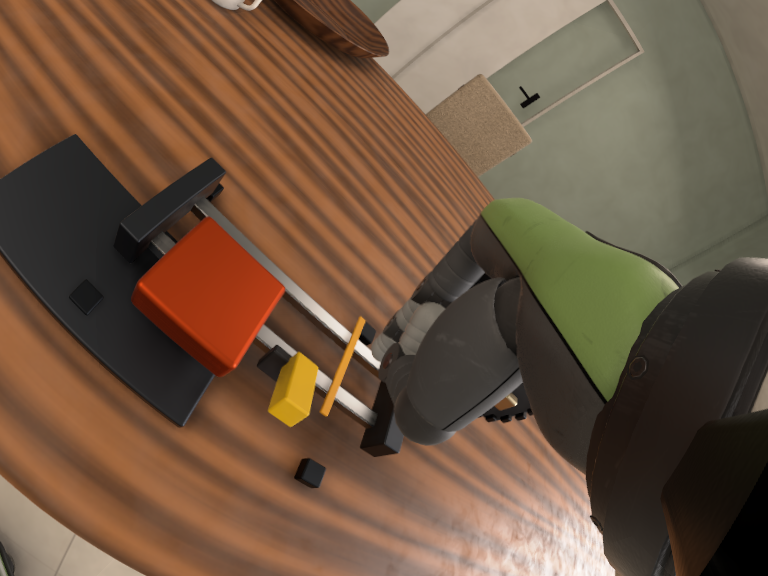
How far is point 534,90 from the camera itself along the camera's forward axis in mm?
2584

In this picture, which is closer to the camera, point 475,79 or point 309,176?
point 309,176

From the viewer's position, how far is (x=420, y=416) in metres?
0.10

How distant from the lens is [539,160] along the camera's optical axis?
116.79 inches

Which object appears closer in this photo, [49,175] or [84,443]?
[84,443]

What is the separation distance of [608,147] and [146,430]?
355.4cm

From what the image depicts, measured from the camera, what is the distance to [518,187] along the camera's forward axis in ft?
10.47

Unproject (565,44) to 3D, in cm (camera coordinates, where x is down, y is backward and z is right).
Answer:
(-196.0, -225.1, 146.1)

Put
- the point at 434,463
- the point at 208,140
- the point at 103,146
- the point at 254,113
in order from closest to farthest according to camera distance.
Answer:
the point at 103,146, the point at 208,140, the point at 434,463, the point at 254,113

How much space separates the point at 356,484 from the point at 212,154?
39.6 cm

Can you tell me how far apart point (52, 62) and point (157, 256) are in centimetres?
30.0

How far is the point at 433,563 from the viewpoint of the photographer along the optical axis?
13.70 inches

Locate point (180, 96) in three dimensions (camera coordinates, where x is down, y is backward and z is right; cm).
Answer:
(-24.1, -37.0, -25.6)

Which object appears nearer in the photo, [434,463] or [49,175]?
[49,175]

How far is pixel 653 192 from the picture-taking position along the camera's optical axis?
2.78 m

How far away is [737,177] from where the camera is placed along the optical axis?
7.605 feet

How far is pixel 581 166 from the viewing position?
287.6 cm

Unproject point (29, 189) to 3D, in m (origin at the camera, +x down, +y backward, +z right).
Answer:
(-0.081, -0.193, -0.291)

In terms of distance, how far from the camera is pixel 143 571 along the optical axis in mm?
166

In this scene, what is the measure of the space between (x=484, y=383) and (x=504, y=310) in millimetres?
20

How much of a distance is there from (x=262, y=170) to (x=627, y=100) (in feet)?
10.78

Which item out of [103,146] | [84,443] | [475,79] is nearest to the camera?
[84,443]

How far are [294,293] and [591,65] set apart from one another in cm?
321.5
